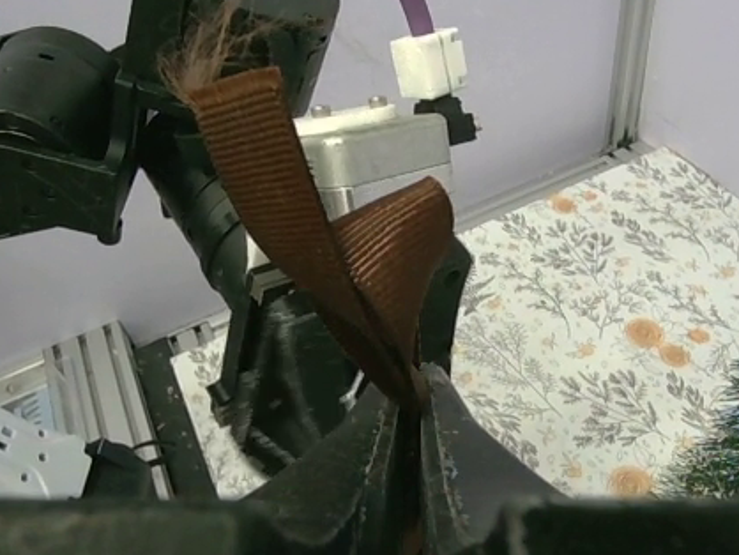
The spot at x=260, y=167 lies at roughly four inches from the camera.
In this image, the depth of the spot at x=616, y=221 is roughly thirty-three inches.
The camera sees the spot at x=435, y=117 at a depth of eight inches.
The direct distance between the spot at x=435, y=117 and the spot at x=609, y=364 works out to twenty-two inches.
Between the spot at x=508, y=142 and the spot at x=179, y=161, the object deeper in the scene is the spot at x=508, y=142.
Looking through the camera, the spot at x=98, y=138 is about eleven inches away.
